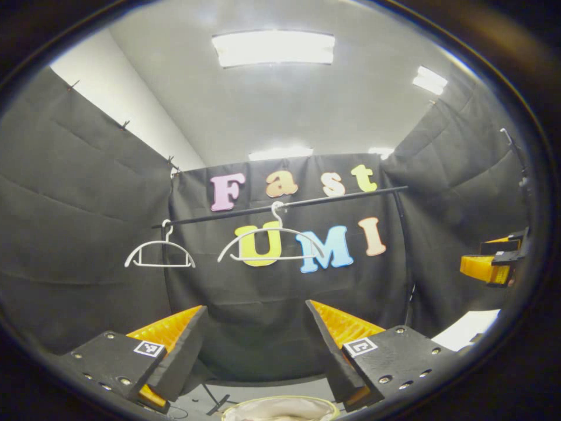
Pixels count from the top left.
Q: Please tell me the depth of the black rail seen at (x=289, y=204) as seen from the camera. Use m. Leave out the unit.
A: 0.62
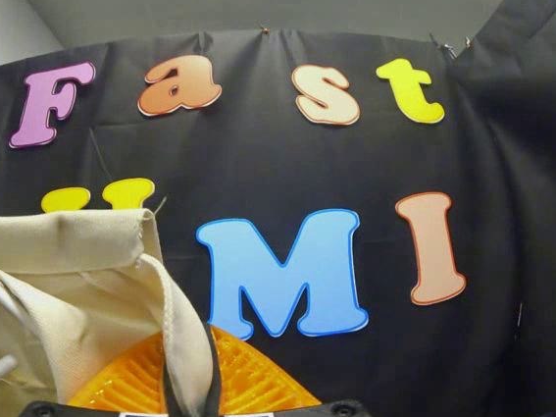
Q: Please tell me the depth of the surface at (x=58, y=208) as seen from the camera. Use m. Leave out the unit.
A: 0.61
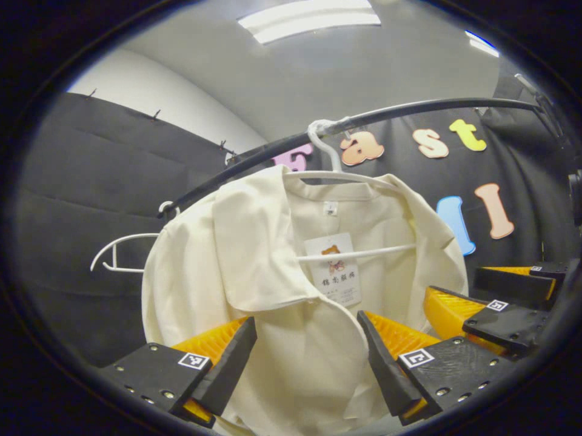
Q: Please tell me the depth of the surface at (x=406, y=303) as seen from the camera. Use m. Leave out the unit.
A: 0.20
